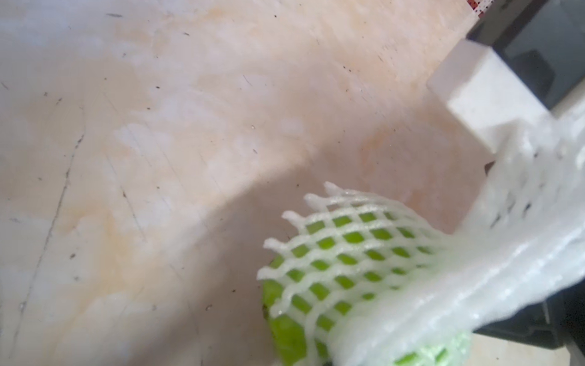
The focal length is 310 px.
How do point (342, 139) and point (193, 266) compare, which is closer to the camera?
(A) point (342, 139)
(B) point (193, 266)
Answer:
B
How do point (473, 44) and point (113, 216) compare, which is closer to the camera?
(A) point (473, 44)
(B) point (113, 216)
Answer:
A
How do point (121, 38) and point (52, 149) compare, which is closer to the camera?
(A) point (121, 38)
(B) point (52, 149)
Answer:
B
